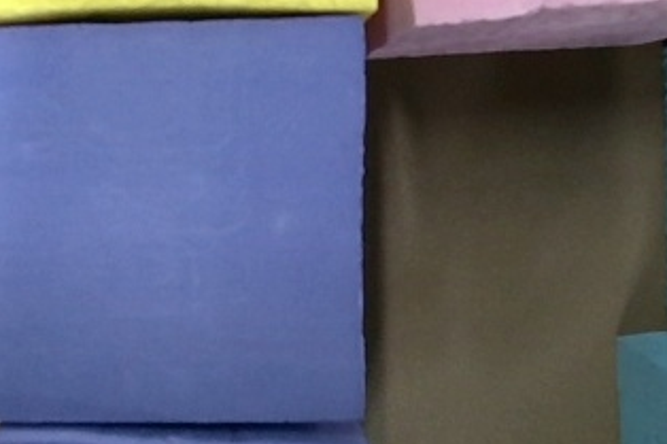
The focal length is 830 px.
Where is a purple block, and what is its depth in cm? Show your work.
Location: (170, 164)
Endpoints: (165, 22), (165, 421)
Size in pixels = 421 − 22 = 399 px
True size ≈ 5.9 cm
Distance from the camera = focal length × true size ÷ size in pixels = 830 × 5.9 ÷ 399 = 12.3 cm
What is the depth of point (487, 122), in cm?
18.0
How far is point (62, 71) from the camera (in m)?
0.118
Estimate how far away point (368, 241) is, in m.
0.182
